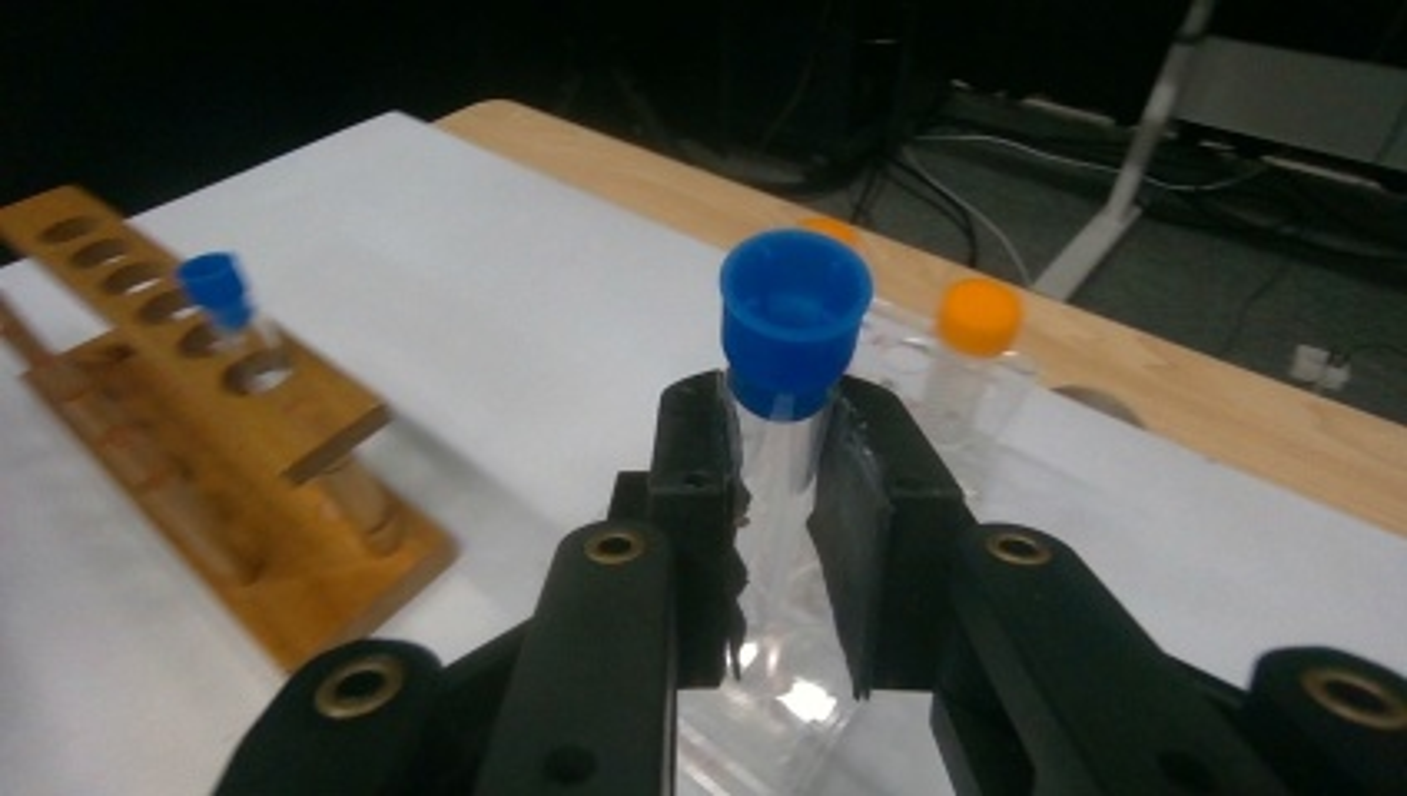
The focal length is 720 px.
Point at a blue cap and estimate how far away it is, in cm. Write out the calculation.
Location: (798, 290)
Endpoints: (725, 325), (857, 325)
Apparent size = 857 - 725 = 132 px
Physical size ~ 1.2 cm
Depth = focal length * physical size / apparent size = 720 * 1.2 / 132 = 6.5 cm
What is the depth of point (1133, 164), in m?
1.435
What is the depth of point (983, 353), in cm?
18.8
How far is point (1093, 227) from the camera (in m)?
1.497
